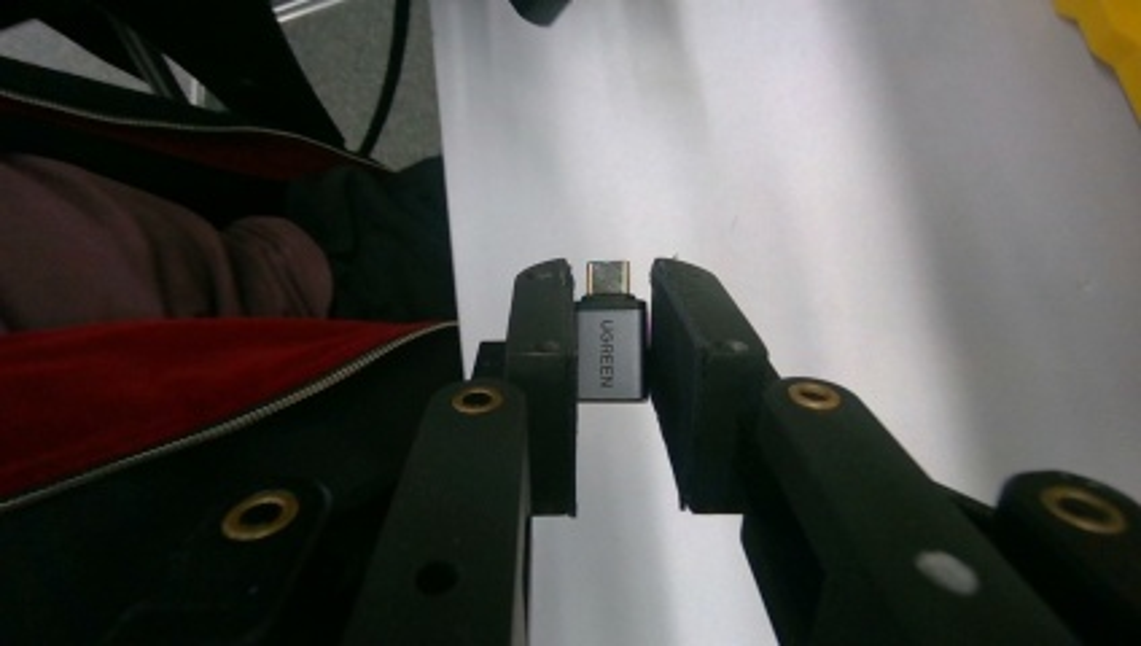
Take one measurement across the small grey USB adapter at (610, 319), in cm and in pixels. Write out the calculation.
Actual span ≈ 2.4 cm
Edge pixels: (609, 261), (613, 399)
Span in pixels = √((613 - 609)² + (399 - 261)²) = 138 px
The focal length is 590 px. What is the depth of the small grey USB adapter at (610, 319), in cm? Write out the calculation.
Distance from the camera = focal length × actual span / span in pixels = 590 × 2.4 / 138 = 10.3 cm
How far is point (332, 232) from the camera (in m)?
0.351
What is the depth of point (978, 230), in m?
0.227
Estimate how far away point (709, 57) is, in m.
0.273
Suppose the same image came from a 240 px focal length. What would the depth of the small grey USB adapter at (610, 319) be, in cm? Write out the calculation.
Distance from the camera = focal length × actual span / span in pixels = 240 × 2.4 / 138 = 4.2 cm
